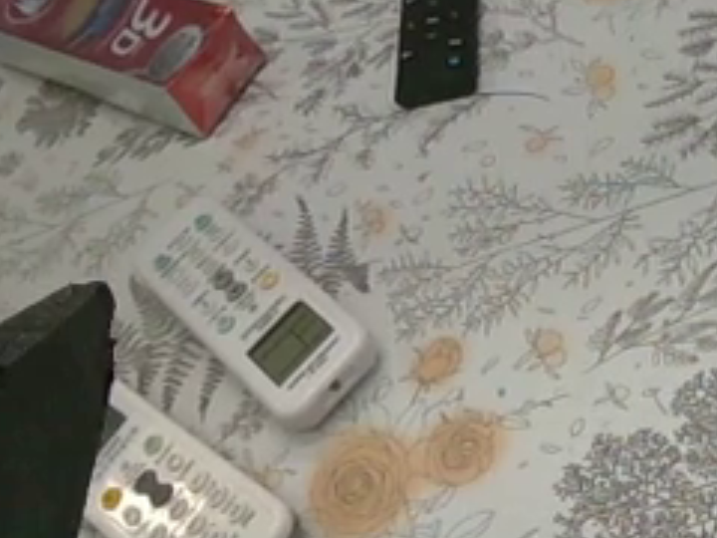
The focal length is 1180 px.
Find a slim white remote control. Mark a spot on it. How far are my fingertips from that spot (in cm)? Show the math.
Where the fingertips would meet: at (420, 314), depth ~ 14.9 cm
Slim white remote control: at (240, 297), depth ~ 48.9 cm
Forward = object depth - fingertip depth = 48.9 - 14.9 = 34.0 cm
Right of the fingertips ~ -7.8 cm
Down from the fingertips ~ 3.7 cm
Straight-line distance = sqrt(forward**2 + right**2 + down**2) = sqrt(34.0**2 + (-7.8)**2 + 3.7**2) = 35.1 cm
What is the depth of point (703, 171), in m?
0.467
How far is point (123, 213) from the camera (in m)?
0.579
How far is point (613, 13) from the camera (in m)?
0.537
